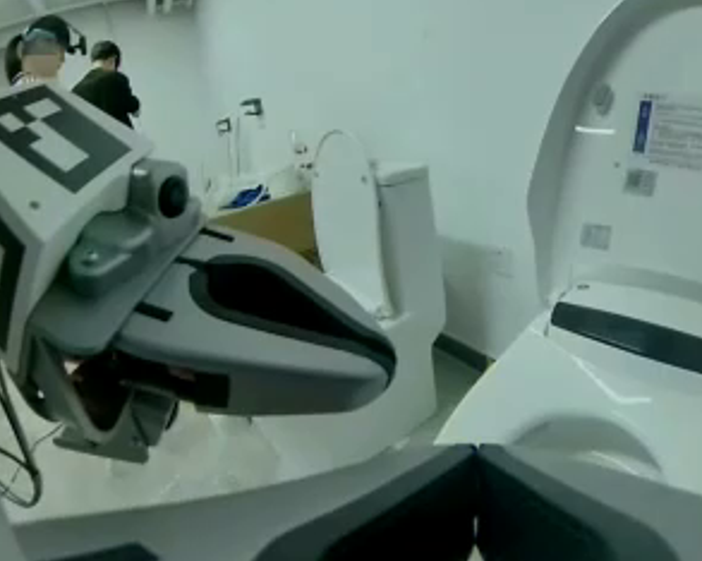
At what distance from the camera does the surface at [360, 327] appear?
17.6 cm
At what distance from the camera does the surface at [178, 344] appear?
13.1 cm
At what distance from the camera does the surface at [269, 209] appear?
122.0 cm
At what distance from the camera does the surface at [176, 65] appear?
375.0 cm
At what distance from the camera does the surface at [442, 317] appear?
94.9 cm
